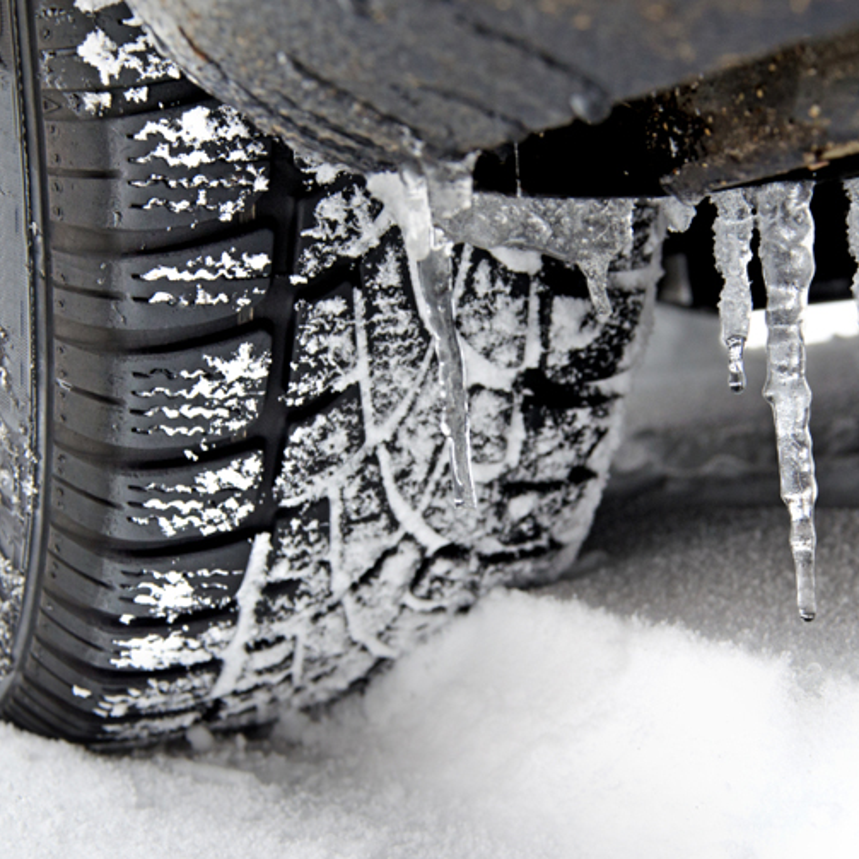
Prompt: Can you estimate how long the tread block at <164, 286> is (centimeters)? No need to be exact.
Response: Approx. 5 centimeters.

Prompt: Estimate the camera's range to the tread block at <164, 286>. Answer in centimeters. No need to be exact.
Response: Approx. 30 centimeters.

